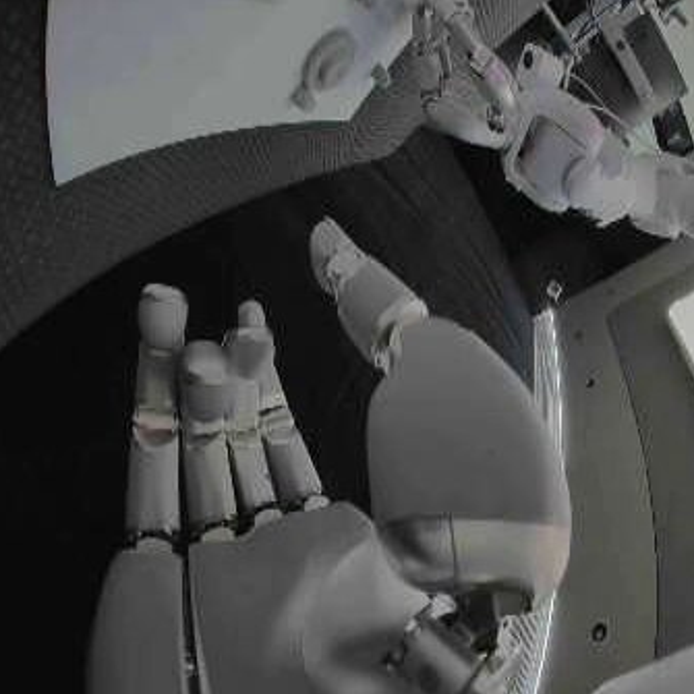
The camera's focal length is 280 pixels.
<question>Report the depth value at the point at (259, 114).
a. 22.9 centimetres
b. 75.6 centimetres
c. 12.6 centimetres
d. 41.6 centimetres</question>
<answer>a</answer>
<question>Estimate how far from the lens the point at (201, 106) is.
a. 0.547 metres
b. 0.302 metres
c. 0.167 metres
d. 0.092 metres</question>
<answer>c</answer>
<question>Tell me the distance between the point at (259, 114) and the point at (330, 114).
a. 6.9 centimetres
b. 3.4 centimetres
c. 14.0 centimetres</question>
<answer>c</answer>
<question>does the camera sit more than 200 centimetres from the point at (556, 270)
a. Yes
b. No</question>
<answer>a</answer>
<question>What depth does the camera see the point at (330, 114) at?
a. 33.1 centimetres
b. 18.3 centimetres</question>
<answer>a</answer>
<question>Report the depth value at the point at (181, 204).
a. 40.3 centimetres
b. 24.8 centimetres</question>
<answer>b</answer>
